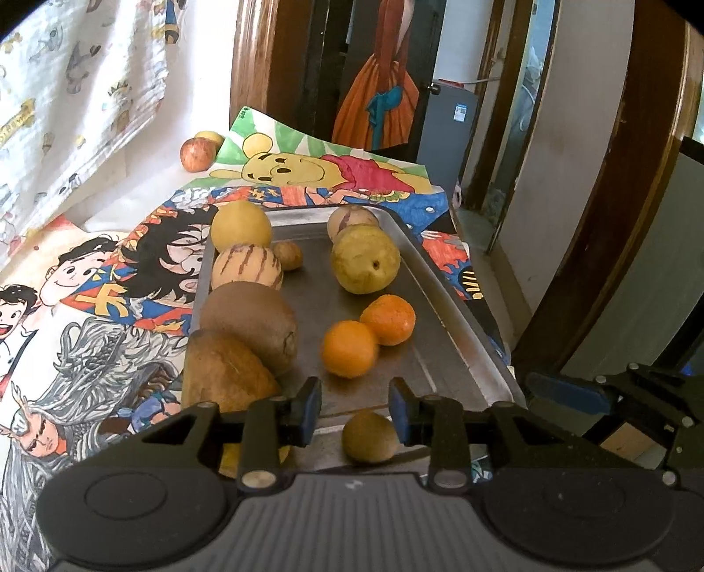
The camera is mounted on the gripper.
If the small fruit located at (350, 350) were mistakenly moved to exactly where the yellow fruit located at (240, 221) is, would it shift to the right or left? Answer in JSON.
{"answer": "left"}
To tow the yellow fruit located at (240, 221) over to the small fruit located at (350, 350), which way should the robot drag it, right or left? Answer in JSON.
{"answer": "right"}
